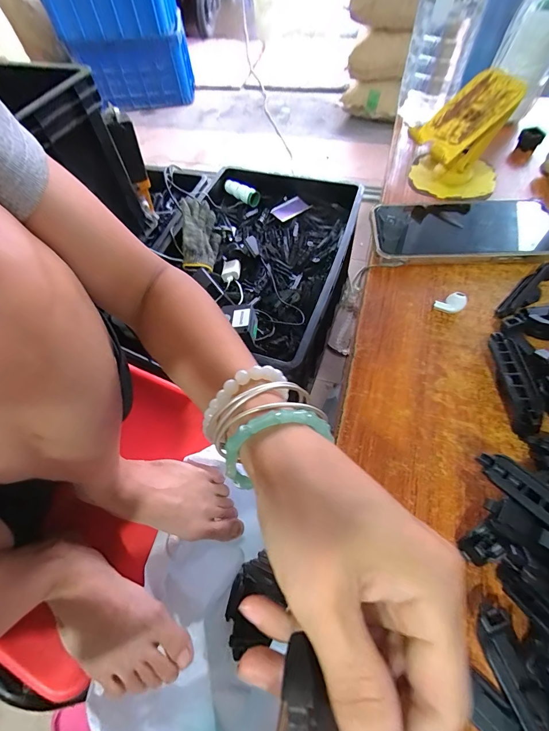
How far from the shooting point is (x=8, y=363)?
14.8cm

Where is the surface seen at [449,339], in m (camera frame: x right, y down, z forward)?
(0.143, -0.021, 0.273)

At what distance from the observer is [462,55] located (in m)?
0.394

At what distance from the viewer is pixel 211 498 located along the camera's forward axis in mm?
403

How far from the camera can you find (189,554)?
1.550 feet

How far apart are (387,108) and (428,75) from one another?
1.629 metres

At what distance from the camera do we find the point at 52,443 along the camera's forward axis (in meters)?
0.218

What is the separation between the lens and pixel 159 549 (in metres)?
0.380

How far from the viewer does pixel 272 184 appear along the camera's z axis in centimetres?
92.7

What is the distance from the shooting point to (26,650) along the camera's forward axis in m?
0.331

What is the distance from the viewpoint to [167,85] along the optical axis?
182.9 centimetres

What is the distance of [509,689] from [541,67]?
0.604 metres

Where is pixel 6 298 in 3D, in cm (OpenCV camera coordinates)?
(-11.0, -2.8, 13.7)

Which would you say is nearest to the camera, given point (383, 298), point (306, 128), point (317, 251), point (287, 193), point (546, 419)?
point (546, 419)

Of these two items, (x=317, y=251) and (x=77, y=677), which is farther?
(x=317, y=251)

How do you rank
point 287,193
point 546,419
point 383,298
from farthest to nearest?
point 287,193, point 383,298, point 546,419

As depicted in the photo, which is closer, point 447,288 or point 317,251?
point 447,288

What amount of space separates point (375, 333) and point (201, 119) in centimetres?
212.1

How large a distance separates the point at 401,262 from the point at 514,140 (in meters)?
0.274

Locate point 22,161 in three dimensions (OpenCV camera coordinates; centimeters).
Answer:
(-12.3, -10.0, 16.3)

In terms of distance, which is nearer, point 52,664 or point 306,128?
point 52,664

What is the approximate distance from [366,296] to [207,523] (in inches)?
12.03

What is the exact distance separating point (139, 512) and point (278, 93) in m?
2.303
